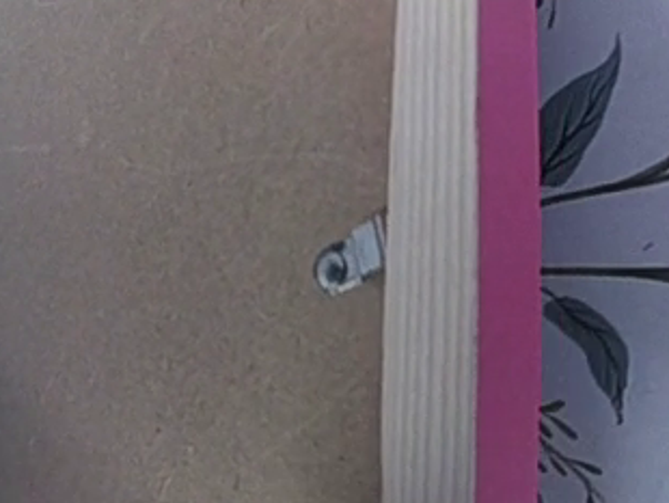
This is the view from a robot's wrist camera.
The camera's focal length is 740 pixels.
Compute the norm of the vector from pixel (x=404, y=106) to the clip at (x=352, y=255).
Approx. 0.027 m.

Does the camera see pixel (x=31, y=249) at a greater distance than pixel (x=404, y=106)? Answer yes or no.
Yes.

Taking pixel (x=275, y=178) as the closer one, how much farther is pixel (x=83, y=383)?
Approx. 0.031 m.

What distance is the clip at (x=352, y=255) from the camera at?
Approx. 0.119 m.

Is pixel (x=654, y=381) more remote from the camera than pixel (x=421, y=318)? Answer yes or no.
Yes.

Depth reading at pixel (x=29, y=193)?
Approx. 0.196 m.

Say how far pixel (x=654, y=381) is from pixel (x=275, y=178).
Approx. 0.081 m.

What's the straight distance from pixel (x=83, y=383) over to pixel (x=421, y=318)?
Approx. 0.101 m.

